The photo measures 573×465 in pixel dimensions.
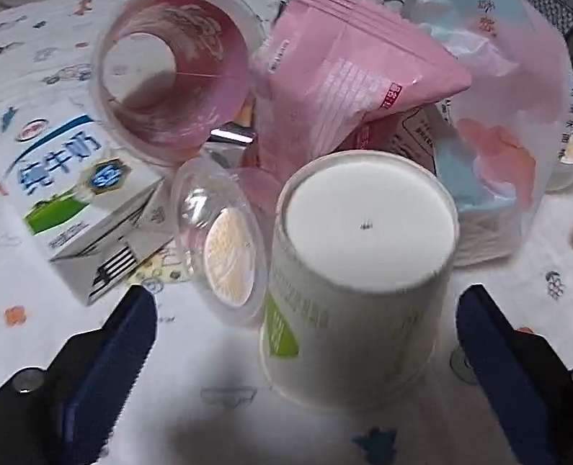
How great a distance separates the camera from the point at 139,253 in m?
0.209

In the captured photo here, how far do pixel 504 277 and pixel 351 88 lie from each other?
0.138 meters

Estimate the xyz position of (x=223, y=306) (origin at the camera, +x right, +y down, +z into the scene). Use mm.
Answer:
(-28, 33, 195)

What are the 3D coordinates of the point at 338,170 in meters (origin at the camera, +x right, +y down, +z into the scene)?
(0.016, -0.019, 0.137)

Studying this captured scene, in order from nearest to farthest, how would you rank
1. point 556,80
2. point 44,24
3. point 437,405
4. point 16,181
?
point 556,80, point 437,405, point 16,181, point 44,24

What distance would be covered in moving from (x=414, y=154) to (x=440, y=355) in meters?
0.090

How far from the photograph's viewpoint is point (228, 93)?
240 mm

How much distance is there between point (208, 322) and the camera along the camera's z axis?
0.195 meters

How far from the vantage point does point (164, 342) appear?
0.620 ft

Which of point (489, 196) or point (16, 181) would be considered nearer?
point (489, 196)

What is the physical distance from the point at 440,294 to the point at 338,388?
5.4 cm

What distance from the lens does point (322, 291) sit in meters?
0.115

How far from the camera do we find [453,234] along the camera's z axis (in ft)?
0.385

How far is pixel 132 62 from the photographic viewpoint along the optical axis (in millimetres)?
338

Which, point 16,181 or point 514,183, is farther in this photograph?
point 16,181

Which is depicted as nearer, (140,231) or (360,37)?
(360,37)

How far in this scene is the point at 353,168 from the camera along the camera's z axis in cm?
13.6

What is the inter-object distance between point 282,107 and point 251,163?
46mm

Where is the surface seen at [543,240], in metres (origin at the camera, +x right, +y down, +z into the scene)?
(0.140, 0.008, 0.214)

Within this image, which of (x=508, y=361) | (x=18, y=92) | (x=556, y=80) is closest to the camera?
(x=508, y=361)

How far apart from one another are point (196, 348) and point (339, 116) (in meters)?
0.118

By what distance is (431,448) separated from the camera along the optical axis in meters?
0.155

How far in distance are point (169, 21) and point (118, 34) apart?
5.6 centimetres
